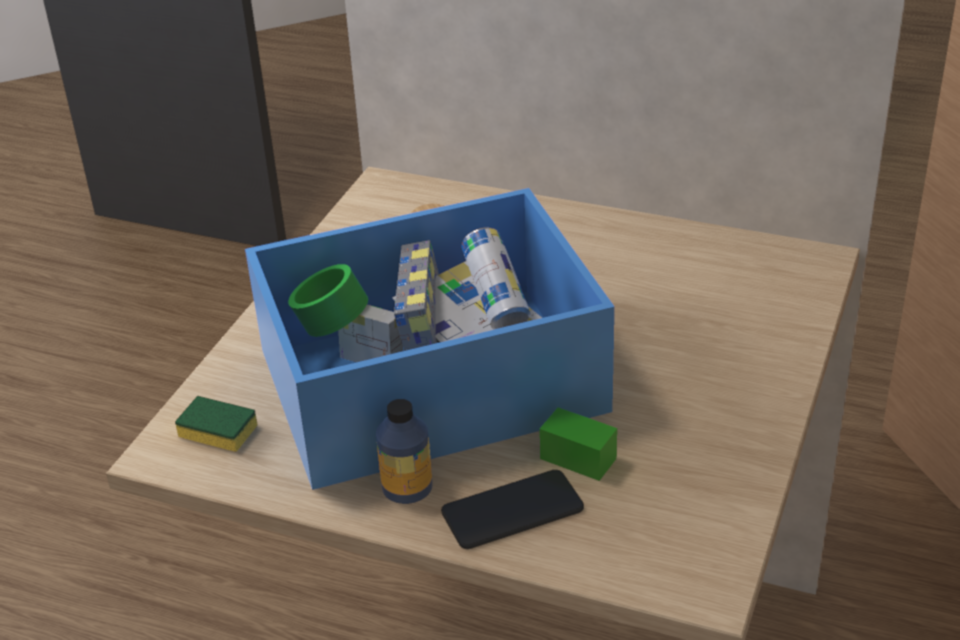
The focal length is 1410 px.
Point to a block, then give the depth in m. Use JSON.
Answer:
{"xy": [578, 443], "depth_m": 1.709}

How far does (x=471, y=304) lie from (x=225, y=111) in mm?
1653

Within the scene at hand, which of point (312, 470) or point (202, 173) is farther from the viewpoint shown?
point (202, 173)

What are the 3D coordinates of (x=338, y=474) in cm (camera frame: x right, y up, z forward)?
(-17.4, -19.0, 173.4)

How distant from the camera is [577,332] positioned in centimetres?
173.1

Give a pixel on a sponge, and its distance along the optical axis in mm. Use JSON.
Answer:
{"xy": [216, 423], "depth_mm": 1801}

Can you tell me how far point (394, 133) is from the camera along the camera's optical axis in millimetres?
2296

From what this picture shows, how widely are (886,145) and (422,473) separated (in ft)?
8.234

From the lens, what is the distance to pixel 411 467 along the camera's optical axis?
5.495 feet

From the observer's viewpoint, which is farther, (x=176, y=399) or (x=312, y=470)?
(x=176, y=399)

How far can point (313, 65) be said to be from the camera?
14.236 feet

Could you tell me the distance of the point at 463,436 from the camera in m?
1.767

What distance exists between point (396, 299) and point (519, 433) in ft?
0.759

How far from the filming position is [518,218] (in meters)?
1.967

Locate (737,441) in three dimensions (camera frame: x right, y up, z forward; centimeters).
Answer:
(32.4, -15.3, 177.4)

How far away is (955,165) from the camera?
2.445 m

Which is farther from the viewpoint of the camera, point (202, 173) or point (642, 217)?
point (202, 173)

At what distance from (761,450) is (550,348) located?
0.295m

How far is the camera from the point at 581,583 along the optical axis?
1.594 m
